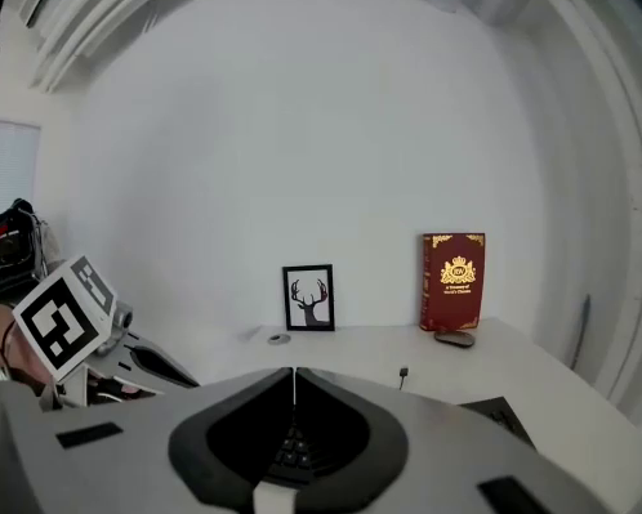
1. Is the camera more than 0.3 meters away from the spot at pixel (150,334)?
yes
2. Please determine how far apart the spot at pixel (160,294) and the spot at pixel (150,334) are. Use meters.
~0.270 meters
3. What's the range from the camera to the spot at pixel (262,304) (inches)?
The camera is 24.2 inches from the spot at pixel (262,304).
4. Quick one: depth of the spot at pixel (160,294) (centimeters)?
66.8 centimeters, roughly.
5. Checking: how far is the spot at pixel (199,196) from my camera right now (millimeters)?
Approximately 604 millimeters.
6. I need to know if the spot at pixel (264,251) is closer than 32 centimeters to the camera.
no
